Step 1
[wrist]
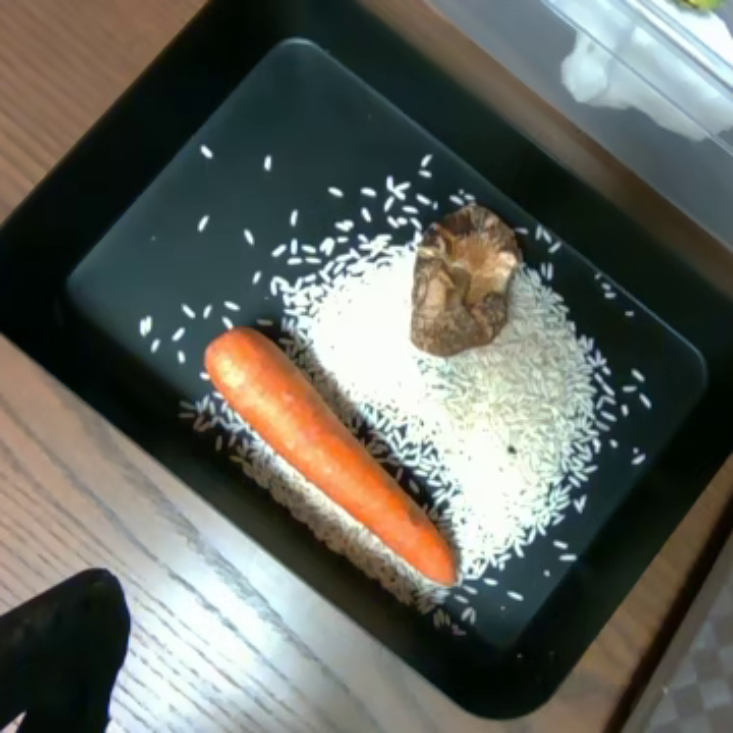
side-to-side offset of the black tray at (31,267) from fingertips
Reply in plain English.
It's 166mm to the left.
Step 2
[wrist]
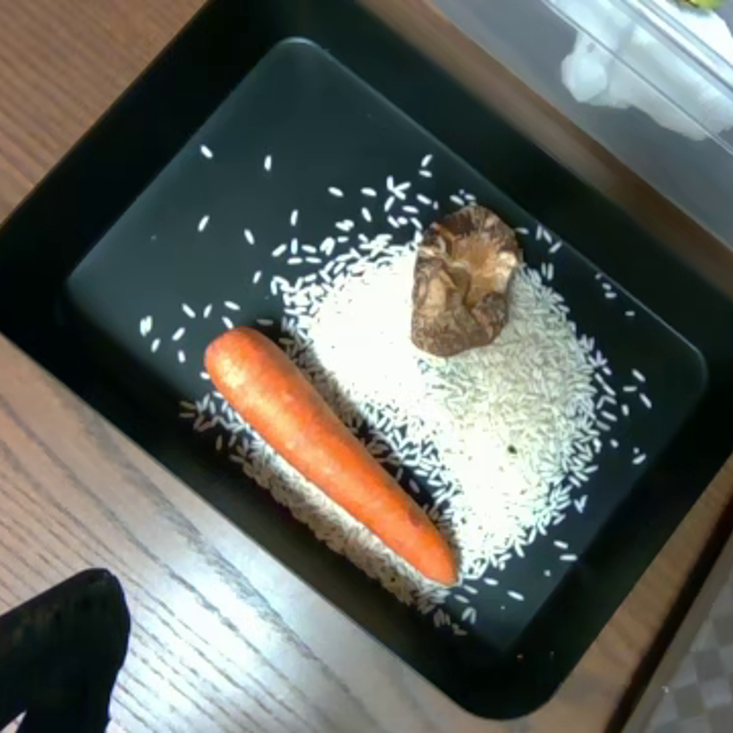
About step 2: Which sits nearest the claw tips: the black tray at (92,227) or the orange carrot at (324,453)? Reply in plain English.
The orange carrot.
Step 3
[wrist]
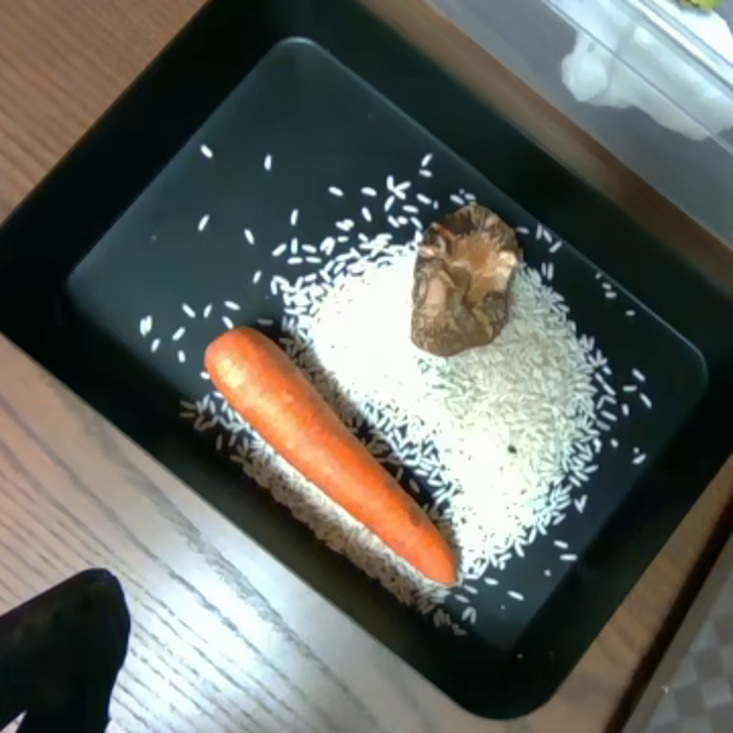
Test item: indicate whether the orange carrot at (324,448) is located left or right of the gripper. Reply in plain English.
Left!
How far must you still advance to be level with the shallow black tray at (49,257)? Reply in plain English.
Approx. 193mm.
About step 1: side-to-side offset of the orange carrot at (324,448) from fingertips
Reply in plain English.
45mm to the left.
